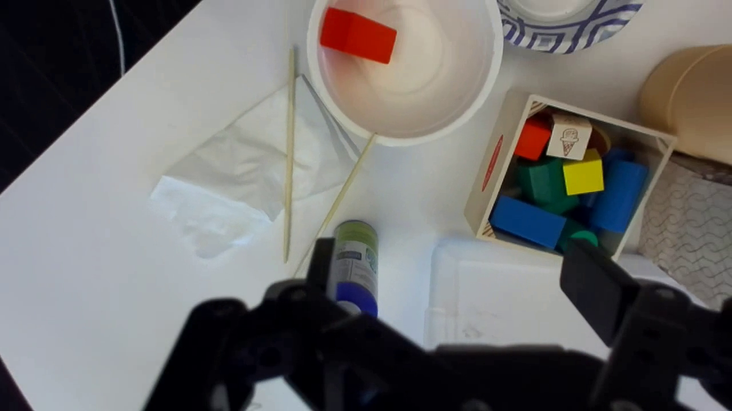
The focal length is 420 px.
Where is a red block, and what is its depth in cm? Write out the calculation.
Position in the image: (360, 37)
Endpoints: (322, 25), (393, 45)
Apparent size = √((393 − 322)² + (45 − 25)²) = 74 px
True size ≈ 6.2 cm
Depth = focal length × true size / apparent size = 420 × 6.2 / 74 = 35.2 cm
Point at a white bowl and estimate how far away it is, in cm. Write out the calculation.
Position in the image: (474, 106)
Endpoints: (309, 73), (498, 73)
Apparent size = 498 − 309 = 189 px
True size ≈ 14.8 cm
Depth = focal length × true size / apparent size = 420 × 14.8 / 189 = 32.9 cm
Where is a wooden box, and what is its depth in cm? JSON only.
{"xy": [478, 200], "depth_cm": 39.2}
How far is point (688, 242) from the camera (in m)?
0.37
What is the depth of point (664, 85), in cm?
37.0
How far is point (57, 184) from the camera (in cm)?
43.0
